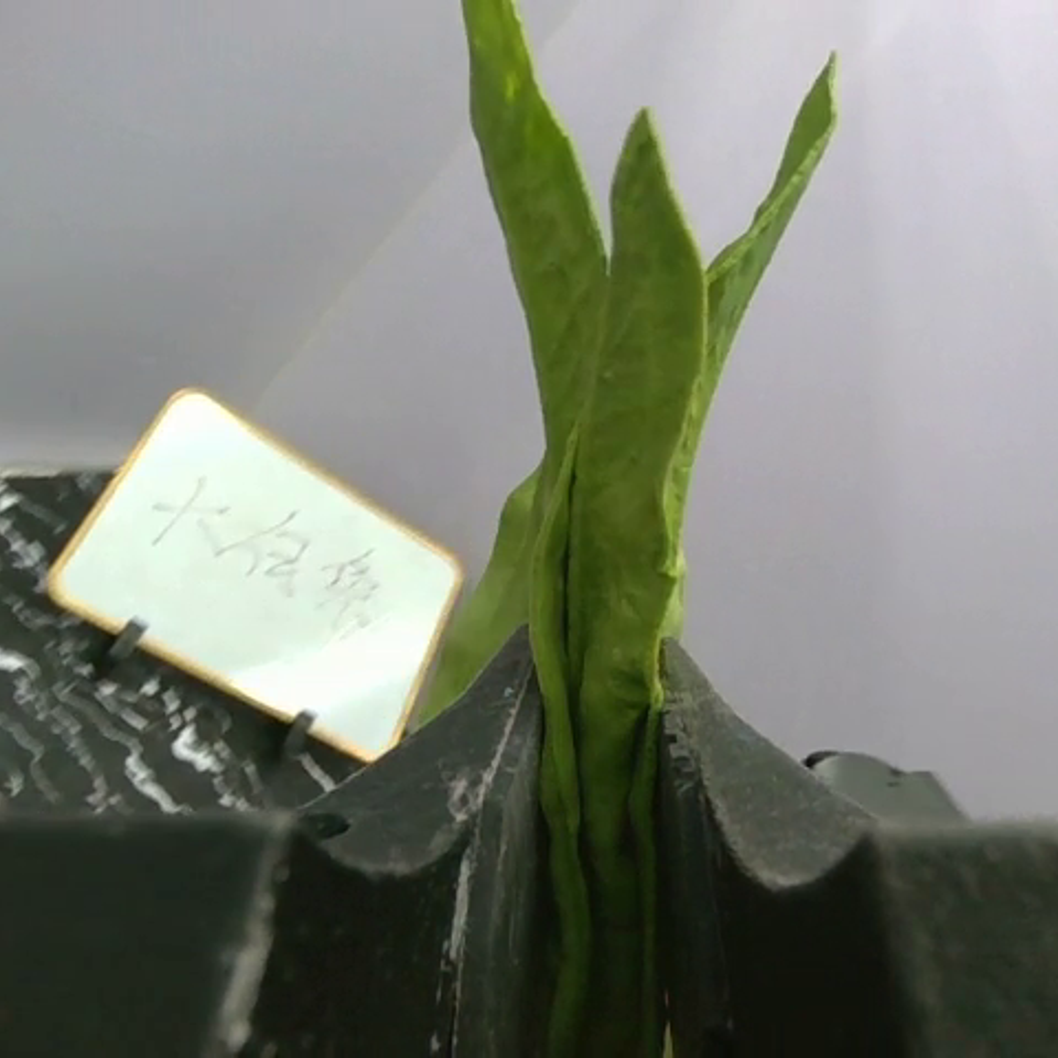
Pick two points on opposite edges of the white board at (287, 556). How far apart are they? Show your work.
Real span: about 20.5 cm
Endpoints: (207, 680), (337, 481)
Span in pixels = sqrt((337 - 207)^2 + (680 - 481)^2) = 238 px
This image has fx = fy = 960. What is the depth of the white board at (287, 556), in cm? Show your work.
Depth = focal length * real span / span in pixels = 960 * 20.5 / 238 = 82.7 cm
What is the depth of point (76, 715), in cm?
64.4
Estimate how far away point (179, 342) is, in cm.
84.6
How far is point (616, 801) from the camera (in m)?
0.11
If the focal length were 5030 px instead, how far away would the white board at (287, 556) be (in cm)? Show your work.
Depth = focal length * real span / span in pixels = 5030 * 20.5 / 238 = 433.3 cm
